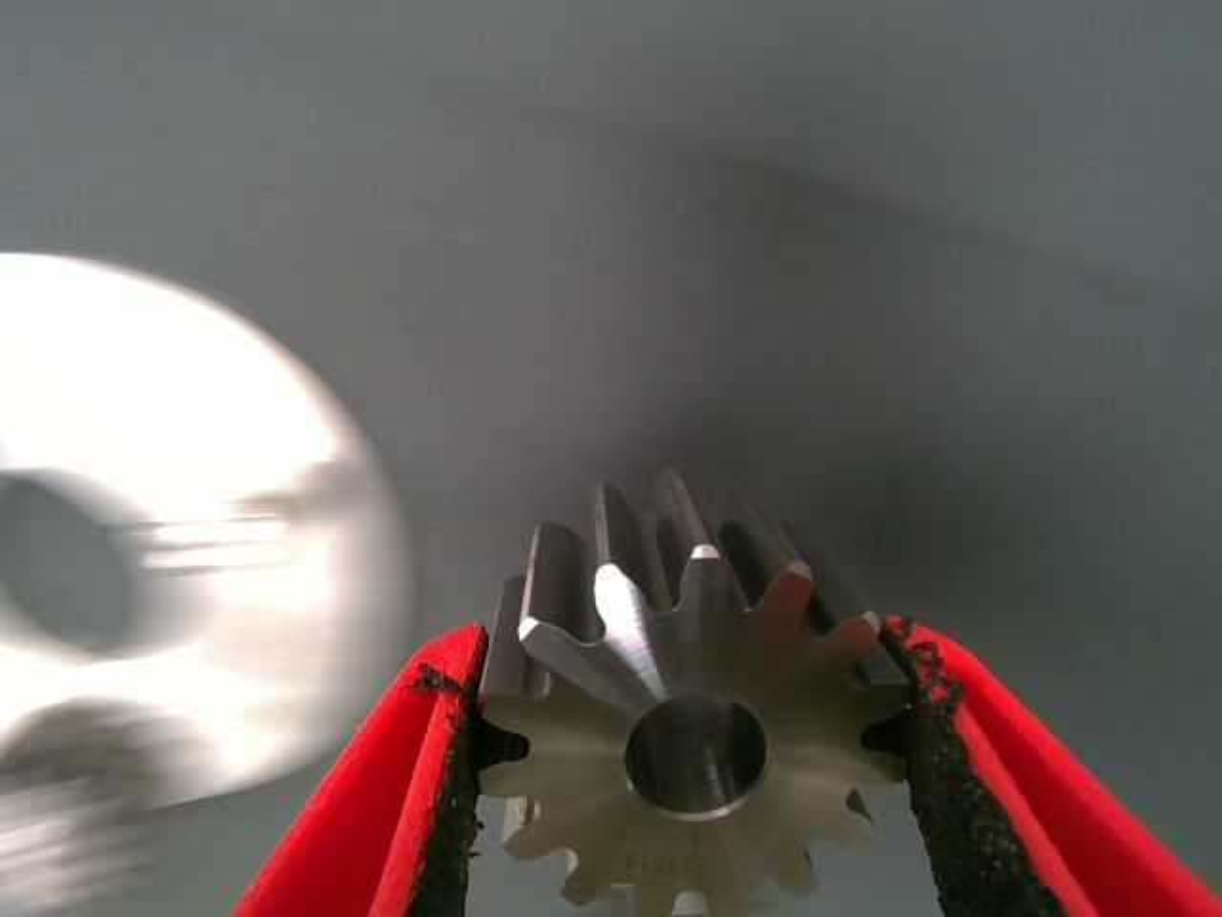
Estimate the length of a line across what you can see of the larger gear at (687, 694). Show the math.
Real size ≈ 4.6 cm
Edge pixels: (481, 690), (905, 699)
Apparent size = √((905 − 481)² + (699 − 690)²) = 424 px
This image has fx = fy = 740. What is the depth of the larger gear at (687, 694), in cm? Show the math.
Depth = focal length × real size ÷ apparent size = 740 × 4.6 ÷ 424 = 8.0 cm
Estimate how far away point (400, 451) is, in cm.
15.6
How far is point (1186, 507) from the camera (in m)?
0.187
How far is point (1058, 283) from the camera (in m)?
0.169
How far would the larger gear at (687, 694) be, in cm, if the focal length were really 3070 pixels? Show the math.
Depth = focal length × real size ÷ apparent size = 3070 × 4.6 ÷ 424 = 33.3 cm
